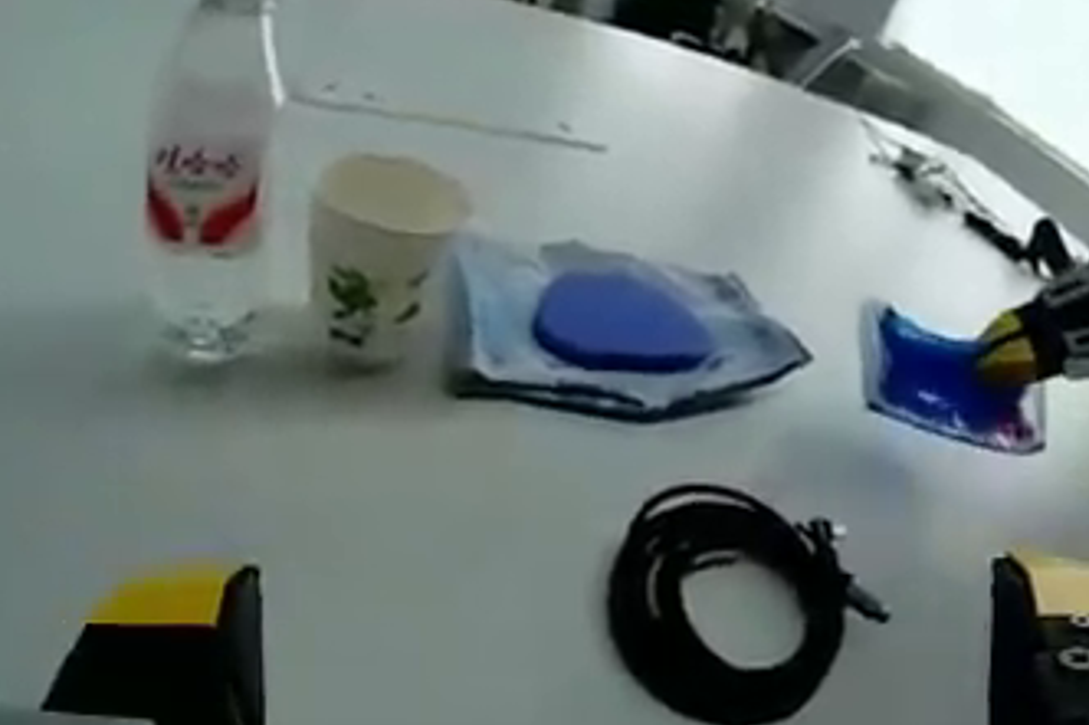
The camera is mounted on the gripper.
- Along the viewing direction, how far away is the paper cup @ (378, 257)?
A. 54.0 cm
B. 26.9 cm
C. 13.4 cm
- B. 26.9 cm
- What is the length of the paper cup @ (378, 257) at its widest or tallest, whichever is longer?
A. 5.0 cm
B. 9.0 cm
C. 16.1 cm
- B. 9.0 cm
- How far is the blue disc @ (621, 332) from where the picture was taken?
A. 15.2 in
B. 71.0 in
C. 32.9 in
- A. 15.2 in
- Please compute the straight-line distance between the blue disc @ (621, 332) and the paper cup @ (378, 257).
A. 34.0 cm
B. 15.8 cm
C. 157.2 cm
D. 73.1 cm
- B. 15.8 cm
